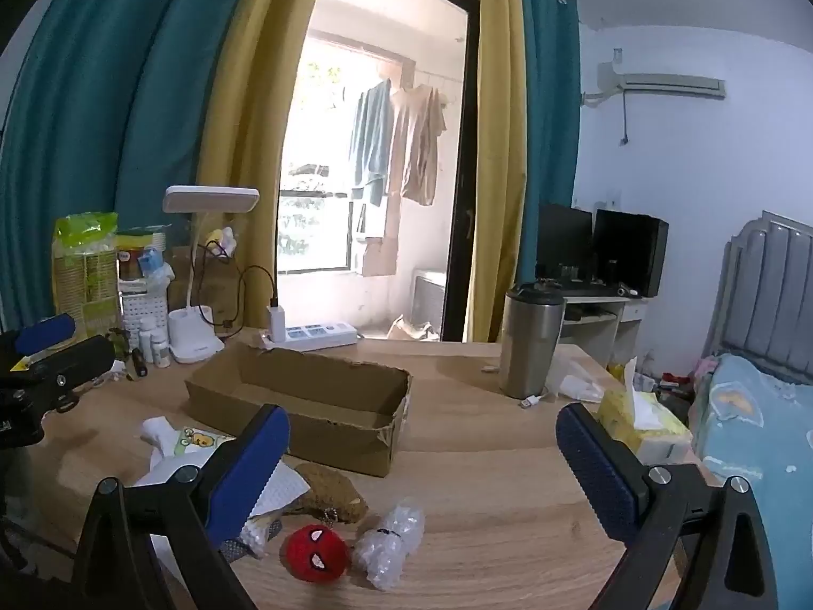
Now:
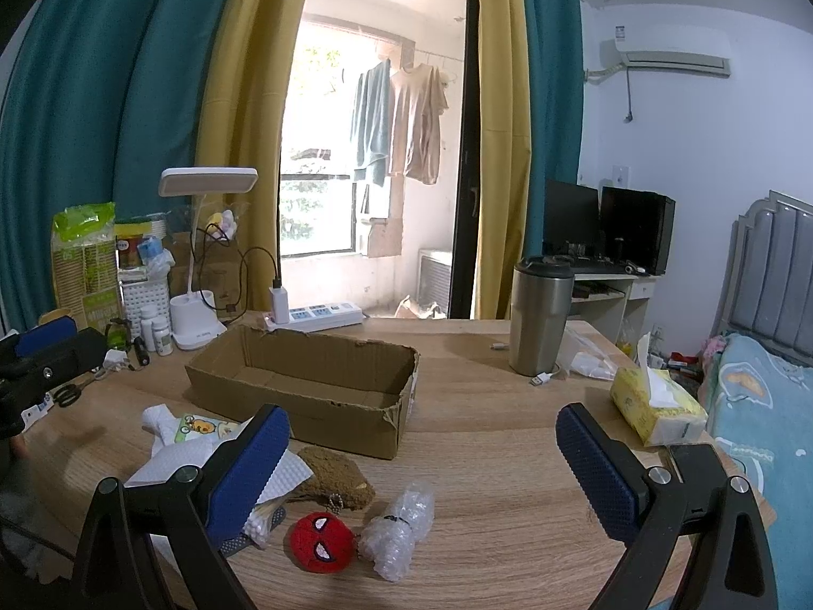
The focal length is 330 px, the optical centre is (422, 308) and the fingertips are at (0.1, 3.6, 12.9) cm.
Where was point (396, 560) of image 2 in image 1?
[387, 570]
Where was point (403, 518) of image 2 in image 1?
[395, 531]
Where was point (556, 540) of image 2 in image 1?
[541, 555]
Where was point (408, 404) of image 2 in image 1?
[400, 424]
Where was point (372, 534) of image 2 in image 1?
[365, 546]
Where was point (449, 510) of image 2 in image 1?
[438, 526]
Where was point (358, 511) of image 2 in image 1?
[351, 524]
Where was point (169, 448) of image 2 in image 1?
[168, 460]
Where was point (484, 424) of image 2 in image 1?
[473, 445]
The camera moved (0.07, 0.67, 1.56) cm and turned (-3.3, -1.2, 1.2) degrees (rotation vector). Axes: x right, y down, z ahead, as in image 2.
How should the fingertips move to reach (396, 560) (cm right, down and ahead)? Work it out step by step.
Same point in image 1: (387, 570)
Lens distortion: too large to triangulate
Estimated depth ≈ 16.8 cm
Right of the camera ≈ -1.7 cm
Down from the camera ≈ 16.3 cm
From the fingertips = (right, down, depth) − fingertips = (-1.7, 16.3, 16.8) − (0.1, 3.6, 12.9) = (-1.8, 12.7, 3.9) cm
Would closing now pinch that exact spot? no
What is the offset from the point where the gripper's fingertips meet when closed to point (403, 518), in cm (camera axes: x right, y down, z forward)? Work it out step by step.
Same point in image 1: (395, 531)
Lens distortion: too large to triangulate
Estimated depth ≈ 19.4 cm
Right of the camera ≈ -1.3 cm
Down from the camera ≈ 14.4 cm
From the fingertips = (right, down, depth) − fingertips = (-1.3, 14.4, 19.4) − (0.1, 3.6, 12.9) = (-1.4, 10.8, 6.5) cm
Would closing now pinch that exact spot? no
